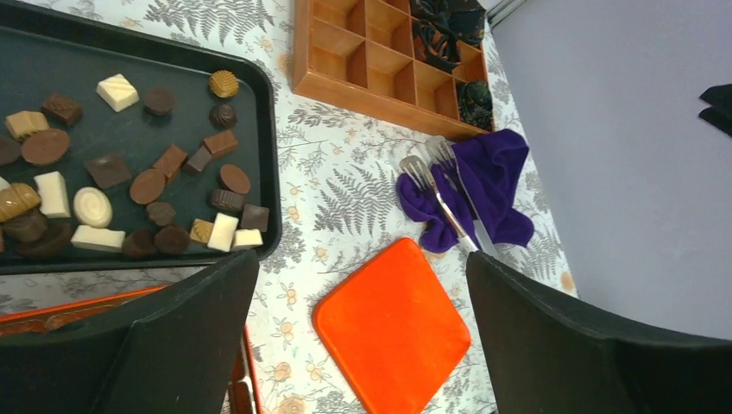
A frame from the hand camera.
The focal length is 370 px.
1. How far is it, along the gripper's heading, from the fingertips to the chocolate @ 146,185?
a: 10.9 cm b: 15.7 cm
b
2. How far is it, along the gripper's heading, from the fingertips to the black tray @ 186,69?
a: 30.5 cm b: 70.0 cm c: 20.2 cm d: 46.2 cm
a
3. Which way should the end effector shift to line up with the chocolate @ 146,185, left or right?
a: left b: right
a
